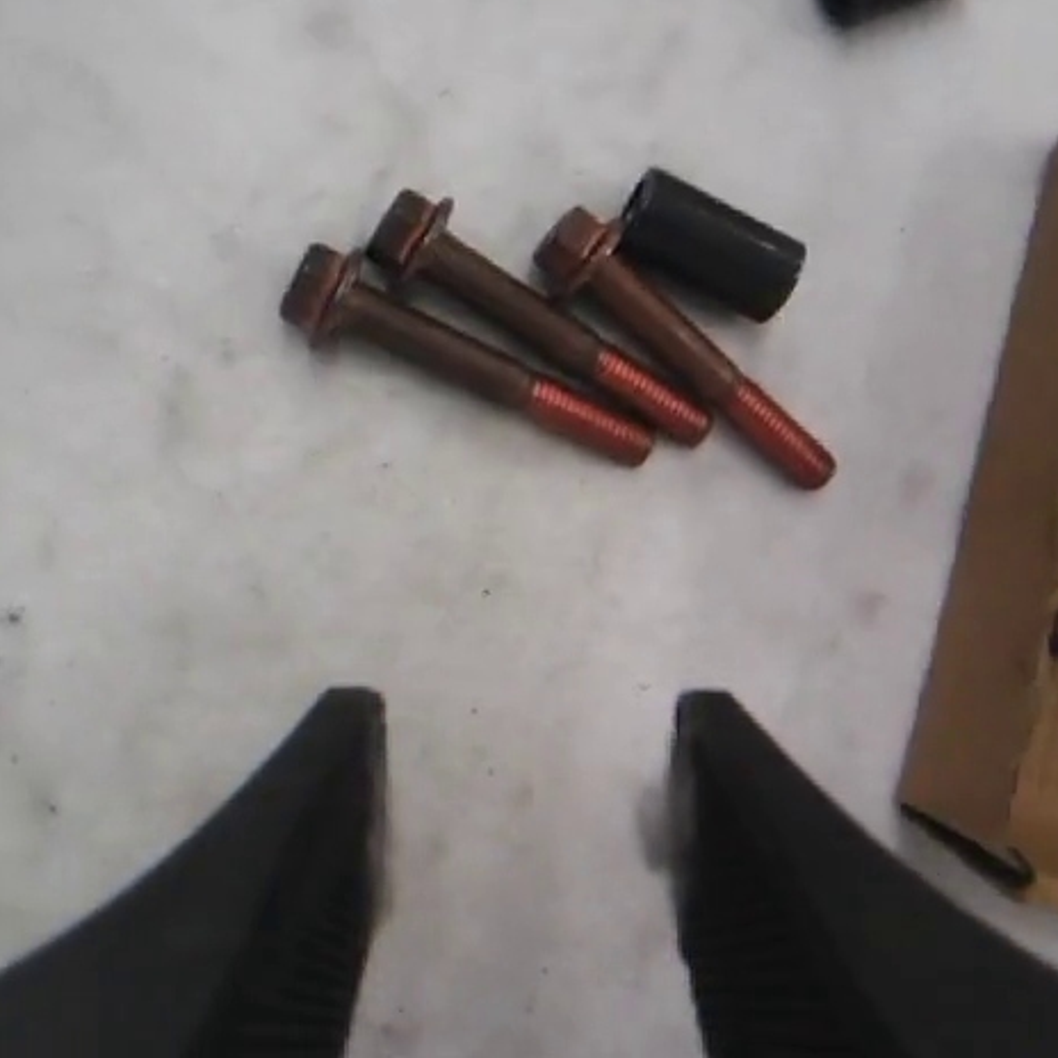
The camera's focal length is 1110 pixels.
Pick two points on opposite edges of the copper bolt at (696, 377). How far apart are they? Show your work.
Real size ≈ 7.2 cm
Edges: (554, 226), (794, 482)
Size in the image = √((794 - 554)² + (482 - 226)²) = 351 px
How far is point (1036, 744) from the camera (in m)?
0.237
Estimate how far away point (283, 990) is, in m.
0.074
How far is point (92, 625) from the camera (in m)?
0.197
